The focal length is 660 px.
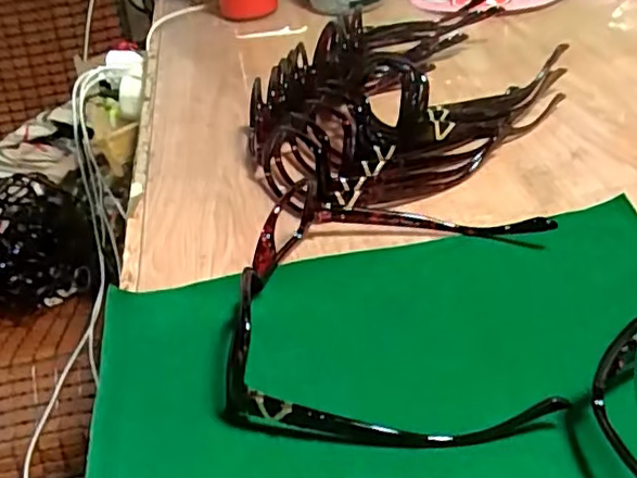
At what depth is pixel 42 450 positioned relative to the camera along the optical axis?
2.749 ft

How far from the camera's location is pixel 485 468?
0.889 ft

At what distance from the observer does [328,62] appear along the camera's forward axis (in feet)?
1.70

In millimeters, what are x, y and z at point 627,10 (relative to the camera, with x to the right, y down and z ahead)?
(331, -244, 701)

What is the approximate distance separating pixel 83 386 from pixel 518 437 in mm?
693

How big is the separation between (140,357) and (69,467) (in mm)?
609

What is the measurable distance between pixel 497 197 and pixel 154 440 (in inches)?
9.84

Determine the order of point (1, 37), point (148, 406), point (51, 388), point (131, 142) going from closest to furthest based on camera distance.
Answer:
1. point (148, 406)
2. point (131, 142)
3. point (51, 388)
4. point (1, 37)

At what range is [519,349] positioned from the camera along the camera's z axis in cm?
34.4

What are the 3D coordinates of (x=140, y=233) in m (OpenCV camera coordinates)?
(-0.111, -0.004, 0.414)

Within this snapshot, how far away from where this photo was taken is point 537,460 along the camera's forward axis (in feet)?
0.91

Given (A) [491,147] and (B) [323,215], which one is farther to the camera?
(A) [491,147]

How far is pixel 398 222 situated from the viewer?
38.8 cm

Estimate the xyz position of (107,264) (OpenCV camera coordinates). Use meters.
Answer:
(-0.292, 0.035, 0.921)

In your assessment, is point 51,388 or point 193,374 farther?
point 51,388

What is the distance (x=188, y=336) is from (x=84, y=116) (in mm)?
521

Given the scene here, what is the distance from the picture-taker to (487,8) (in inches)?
23.24

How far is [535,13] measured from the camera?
66.6 cm

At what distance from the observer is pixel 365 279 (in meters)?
0.36

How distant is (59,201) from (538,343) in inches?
33.27

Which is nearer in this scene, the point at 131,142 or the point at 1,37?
the point at 131,142

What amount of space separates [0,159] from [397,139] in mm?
895

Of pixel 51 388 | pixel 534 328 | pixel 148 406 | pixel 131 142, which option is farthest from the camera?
pixel 51 388
